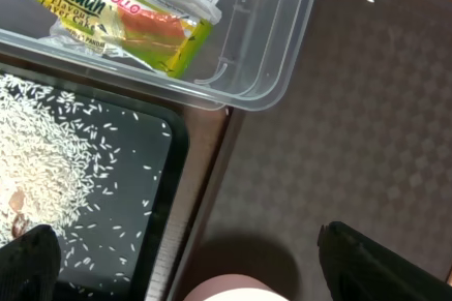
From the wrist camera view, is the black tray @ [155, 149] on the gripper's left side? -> Yes
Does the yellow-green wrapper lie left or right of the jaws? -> Left
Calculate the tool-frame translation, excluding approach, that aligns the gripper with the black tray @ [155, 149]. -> Left: 2.6 centimetres; down: 7.5 centimetres
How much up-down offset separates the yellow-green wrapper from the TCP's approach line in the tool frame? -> Up: 3.5 centimetres
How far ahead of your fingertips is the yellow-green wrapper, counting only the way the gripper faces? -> About 18.6 centimetres
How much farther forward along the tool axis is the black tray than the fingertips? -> About 17.9 centimetres
